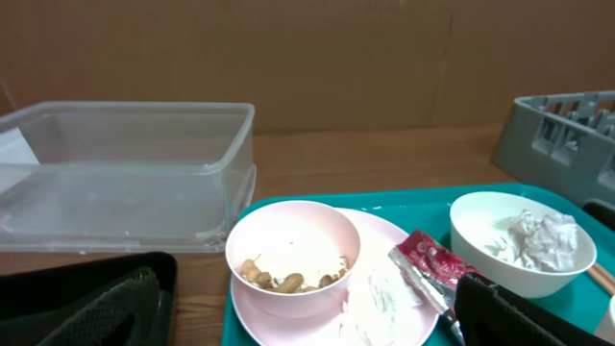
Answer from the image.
Needed: the hand-frame displacement taking the fingertips to the wider pale plate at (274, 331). [inches]
Left 1.1 inches, down 6.0 inches, forward 3.9 inches.

How far ahead, along the approach direction, is the bowl at (306, 222) from the gripper fingers (inches)?
8.1 inches.

